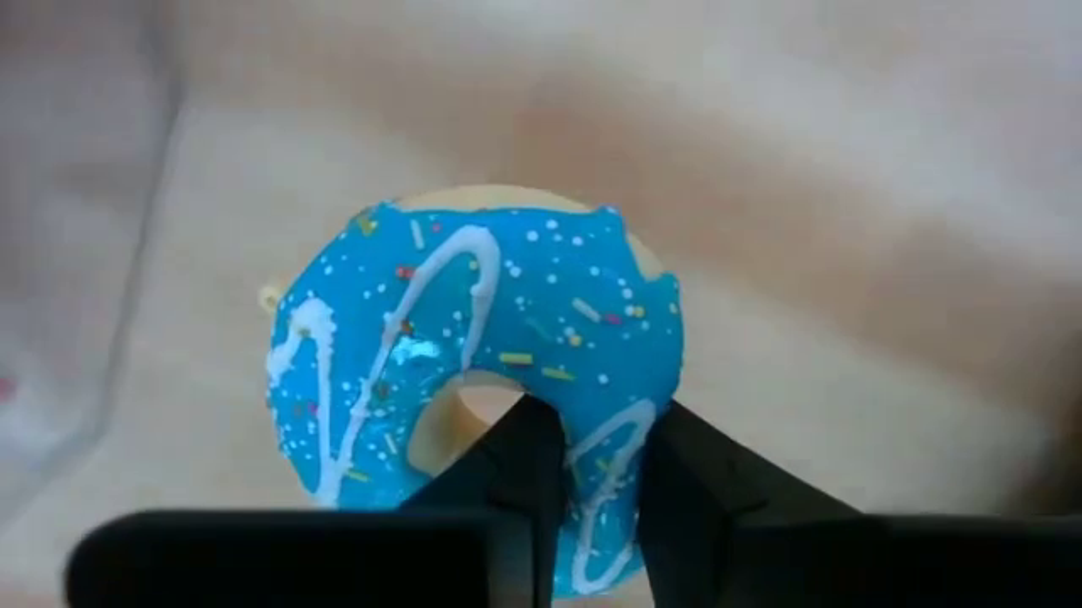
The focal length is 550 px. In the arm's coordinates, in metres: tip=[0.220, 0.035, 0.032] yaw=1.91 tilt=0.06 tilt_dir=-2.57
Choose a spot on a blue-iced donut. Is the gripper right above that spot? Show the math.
Blue-iced donut: pixel (504, 289)
Going straight down, the gripper lands at: (593, 399)
Gap right in the image ≈ -0.015 m
Gap up in the image ≈ 0.030 m
Image right, in the arm's axes = (cos(yaw), sin(yaw)) = (cos(1.91), sin(1.91)) = (-0.333, 0.943)
Image up, in the arm's axes = (-sin(yaw), cos(yaw)) = (-0.943, -0.333)
Move = gap right × image right + gap up × image up = -0.015 × (-0.333, 0.943) + 0.030 × (-0.943, -0.333) = (-0.023, -0.024) m
Goal = tip + move = (0.220, 0.035) + (-0.023, -0.024) = (0.197, 0.011) m
Length of the move = √((-0.023)² + (-0.024)²) = 0.033 m
Lined up (within 0.02 m)? 0.033 ≥ 0.02, so no
